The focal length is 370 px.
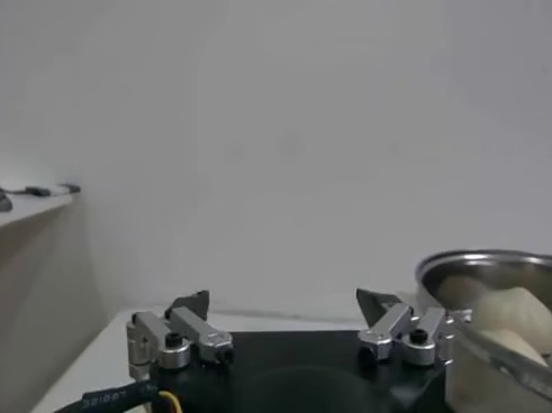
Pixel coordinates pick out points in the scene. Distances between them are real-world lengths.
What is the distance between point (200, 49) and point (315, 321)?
1.668 ft

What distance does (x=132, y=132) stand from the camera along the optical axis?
24.40 inches

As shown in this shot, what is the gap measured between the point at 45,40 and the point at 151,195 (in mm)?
302

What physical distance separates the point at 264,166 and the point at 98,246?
33.7 cm

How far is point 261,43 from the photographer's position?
0.590 meters

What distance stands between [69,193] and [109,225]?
0.085m

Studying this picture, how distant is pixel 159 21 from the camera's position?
22.97 inches

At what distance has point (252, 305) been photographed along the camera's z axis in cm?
68.3

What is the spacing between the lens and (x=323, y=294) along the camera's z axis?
26.69 inches

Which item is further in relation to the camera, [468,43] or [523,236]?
[523,236]

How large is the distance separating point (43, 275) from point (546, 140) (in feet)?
3.008

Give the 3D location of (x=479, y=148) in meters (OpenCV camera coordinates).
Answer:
(0.339, -0.096, 0.622)

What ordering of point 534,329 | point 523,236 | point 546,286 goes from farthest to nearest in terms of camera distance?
point 523,236, point 546,286, point 534,329

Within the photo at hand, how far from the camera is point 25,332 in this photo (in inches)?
27.34

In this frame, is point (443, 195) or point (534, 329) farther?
point (443, 195)

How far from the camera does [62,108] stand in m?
0.612

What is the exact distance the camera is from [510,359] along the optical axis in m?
0.219

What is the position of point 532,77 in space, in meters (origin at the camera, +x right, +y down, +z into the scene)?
(0.410, -0.206, 0.600)

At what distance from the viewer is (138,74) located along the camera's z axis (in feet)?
1.969

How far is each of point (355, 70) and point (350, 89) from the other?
0.100ft

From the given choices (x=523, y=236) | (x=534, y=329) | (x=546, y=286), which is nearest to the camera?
(x=534, y=329)

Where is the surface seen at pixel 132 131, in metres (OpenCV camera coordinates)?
(-0.245, -0.127, 0.619)

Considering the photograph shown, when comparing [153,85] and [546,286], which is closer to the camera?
[546,286]
